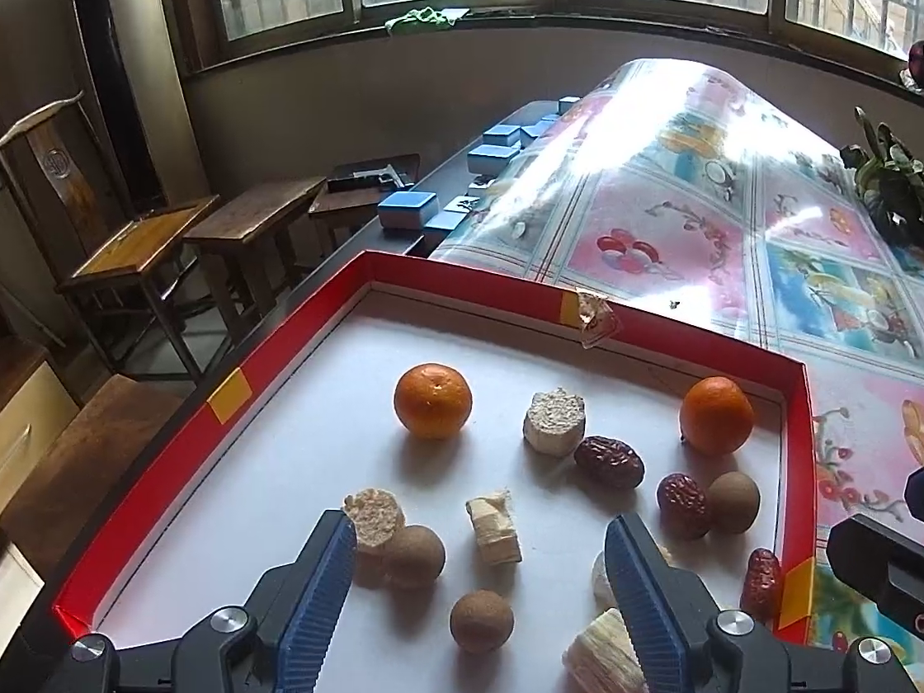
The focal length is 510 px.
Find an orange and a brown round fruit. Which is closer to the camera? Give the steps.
Orange: pixel (432, 397), depth ≈ 20.9 cm
Brown round fruit: pixel (483, 617), depth ≈ 15.1 cm
Comparison: 15.1 < 20.9
Closer: brown round fruit
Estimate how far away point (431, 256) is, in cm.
33.3
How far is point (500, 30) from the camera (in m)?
1.081
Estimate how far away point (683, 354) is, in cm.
25.0
